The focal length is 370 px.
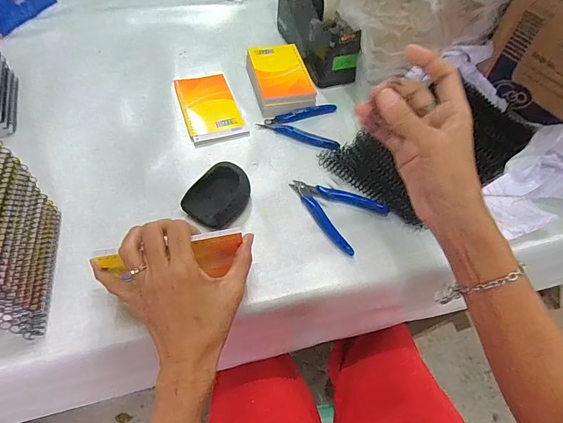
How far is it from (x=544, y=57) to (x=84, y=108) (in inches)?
24.74

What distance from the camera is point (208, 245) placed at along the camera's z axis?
1.129 ft

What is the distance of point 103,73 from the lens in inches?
22.79

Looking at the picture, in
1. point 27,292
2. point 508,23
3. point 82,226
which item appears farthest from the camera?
point 508,23

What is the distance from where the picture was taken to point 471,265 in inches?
11.86

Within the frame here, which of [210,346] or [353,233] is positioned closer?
[210,346]

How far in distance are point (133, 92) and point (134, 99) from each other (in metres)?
0.018

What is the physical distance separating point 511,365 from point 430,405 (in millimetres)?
240

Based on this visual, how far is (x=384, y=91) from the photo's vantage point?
29.7 centimetres

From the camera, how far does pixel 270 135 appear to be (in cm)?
52.3

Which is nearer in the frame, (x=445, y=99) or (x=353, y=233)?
(x=445, y=99)

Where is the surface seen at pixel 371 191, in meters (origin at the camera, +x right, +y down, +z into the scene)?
(0.115, -0.026, 0.472)

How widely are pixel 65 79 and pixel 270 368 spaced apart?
0.540 metres

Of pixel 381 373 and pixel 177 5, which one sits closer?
pixel 381 373

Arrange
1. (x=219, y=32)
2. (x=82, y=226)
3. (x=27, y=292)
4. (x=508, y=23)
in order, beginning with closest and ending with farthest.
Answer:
(x=27, y=292) → (x=82, y=226) → (x=508, y=23) → (x=219, y=32)

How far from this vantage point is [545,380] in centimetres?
29.3

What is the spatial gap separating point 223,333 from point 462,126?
26.4cm

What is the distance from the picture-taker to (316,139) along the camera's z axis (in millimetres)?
521

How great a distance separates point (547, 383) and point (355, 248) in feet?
0.688

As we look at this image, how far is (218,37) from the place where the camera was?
65.2cm

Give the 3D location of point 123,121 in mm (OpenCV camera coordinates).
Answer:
(-221, -126, 517)

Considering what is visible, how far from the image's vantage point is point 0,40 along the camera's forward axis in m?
0.592

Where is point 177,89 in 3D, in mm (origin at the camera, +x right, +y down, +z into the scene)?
(-158, -185, 560)
